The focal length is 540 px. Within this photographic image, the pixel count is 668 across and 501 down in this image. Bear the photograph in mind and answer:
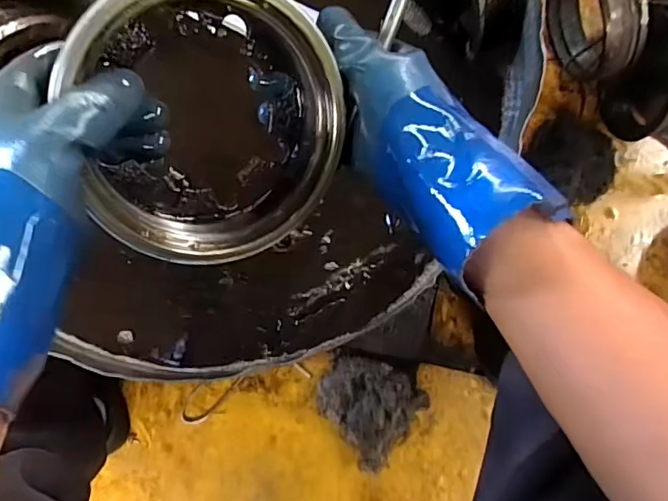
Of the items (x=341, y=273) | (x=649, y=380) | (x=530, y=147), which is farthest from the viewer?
(x=530, y=147)

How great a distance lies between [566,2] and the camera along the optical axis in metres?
0.845

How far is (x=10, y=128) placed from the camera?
0.864 ft

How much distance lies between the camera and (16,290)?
0.248 meters

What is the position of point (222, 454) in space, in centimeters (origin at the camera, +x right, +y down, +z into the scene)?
(-16.7, 30.3, 79.4)

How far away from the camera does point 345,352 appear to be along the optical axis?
810 millimetres

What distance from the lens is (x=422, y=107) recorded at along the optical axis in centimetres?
30.1

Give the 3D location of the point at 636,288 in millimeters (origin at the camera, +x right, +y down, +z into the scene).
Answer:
(155, 20, 279)

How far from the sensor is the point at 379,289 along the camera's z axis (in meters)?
0.479

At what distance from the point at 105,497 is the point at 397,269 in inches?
23.64

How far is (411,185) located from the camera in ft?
0.985

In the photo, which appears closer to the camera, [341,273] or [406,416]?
[341,273]

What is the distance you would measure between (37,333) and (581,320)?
0.270 m

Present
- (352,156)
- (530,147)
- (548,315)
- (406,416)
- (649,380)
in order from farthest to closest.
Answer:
(530,147) → (406,416) → (352,156) → (548,315) → (649,380)

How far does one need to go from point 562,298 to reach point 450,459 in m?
0.607

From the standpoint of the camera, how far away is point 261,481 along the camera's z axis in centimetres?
79.5

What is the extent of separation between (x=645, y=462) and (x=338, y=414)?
56.9 cm

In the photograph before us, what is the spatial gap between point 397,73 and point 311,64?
5.3cm

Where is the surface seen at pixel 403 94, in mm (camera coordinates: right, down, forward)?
(40, -89, 306)

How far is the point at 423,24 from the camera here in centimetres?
51.4

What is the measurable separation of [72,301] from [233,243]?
21.9 cm

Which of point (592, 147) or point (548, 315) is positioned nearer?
point (548, 315)

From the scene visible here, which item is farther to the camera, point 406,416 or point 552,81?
point 552,81
